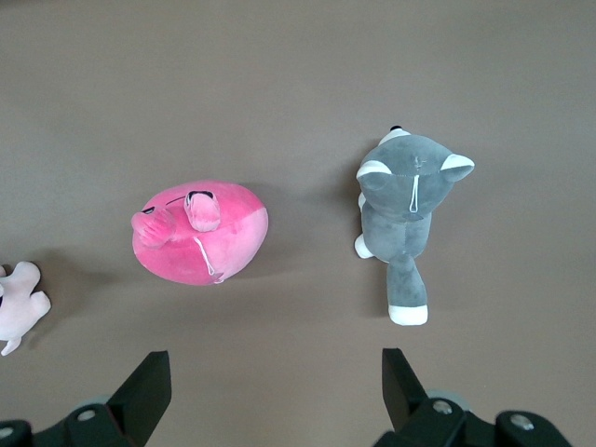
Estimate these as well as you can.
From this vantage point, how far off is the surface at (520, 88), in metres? Looks like 0.57 m.
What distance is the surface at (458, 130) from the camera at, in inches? The camera is 23 in from the surface at (458, 130).
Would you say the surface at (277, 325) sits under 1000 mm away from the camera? Yep.
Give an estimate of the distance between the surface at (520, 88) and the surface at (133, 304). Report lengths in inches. approx 28 in
